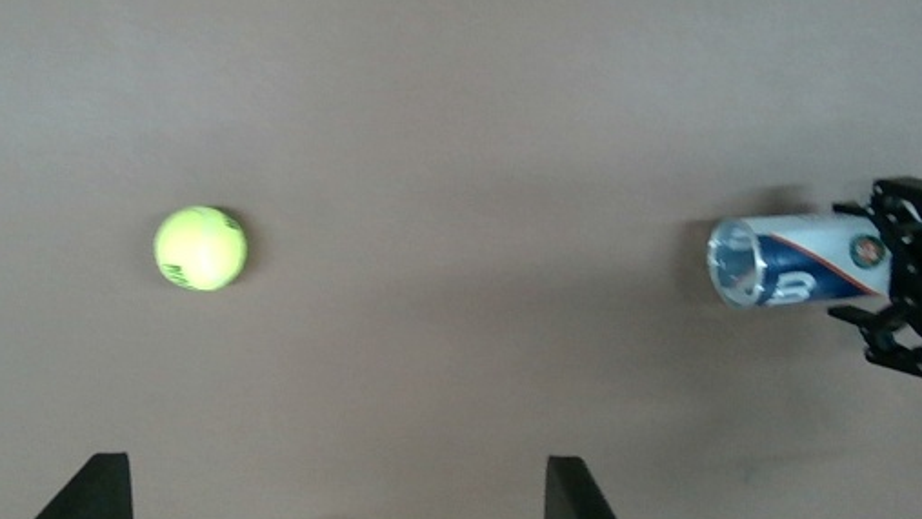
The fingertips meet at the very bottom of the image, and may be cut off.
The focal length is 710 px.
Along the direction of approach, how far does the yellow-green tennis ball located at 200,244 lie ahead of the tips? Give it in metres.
0.387 m.

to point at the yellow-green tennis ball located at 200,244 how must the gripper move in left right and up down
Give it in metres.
0.131 m left / 0.017 m up.

